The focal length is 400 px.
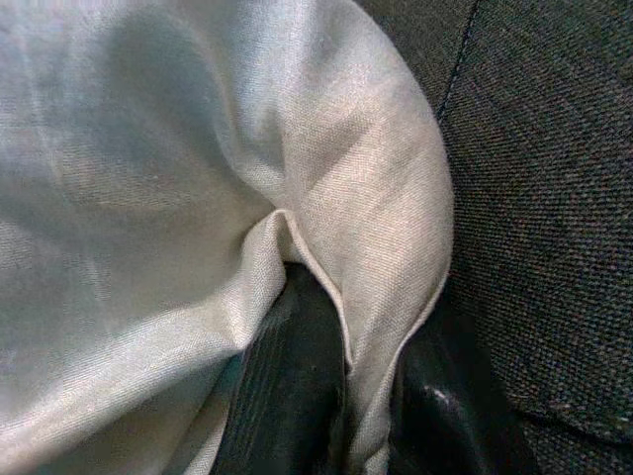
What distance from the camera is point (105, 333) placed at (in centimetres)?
7.8

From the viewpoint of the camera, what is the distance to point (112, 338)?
0.258 feet

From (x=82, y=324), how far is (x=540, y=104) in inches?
3.92

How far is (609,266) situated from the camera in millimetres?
66

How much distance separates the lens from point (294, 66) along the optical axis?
2.63 inches

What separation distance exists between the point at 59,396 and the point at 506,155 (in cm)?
9.9

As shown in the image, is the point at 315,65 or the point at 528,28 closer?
the point at 315,65

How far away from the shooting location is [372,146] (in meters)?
0.063

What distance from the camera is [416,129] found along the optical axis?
2.46 inches

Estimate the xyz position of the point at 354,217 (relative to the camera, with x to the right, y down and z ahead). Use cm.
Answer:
(0.6, -0.3, 6.5)

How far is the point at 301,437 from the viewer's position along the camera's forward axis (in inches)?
2.18

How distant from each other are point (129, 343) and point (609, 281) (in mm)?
86

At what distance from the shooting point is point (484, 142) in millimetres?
89

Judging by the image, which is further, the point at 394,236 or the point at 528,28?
the point at 528,28

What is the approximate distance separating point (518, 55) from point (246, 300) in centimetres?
7.8

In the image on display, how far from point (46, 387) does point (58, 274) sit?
0.022m

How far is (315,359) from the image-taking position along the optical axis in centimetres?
6.0

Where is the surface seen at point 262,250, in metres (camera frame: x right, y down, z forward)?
(-0.010, 0.003, 0.073)

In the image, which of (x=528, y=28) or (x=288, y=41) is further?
(x=528, y=28)

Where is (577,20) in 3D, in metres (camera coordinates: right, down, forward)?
(0.051, -0.042, 0.080)
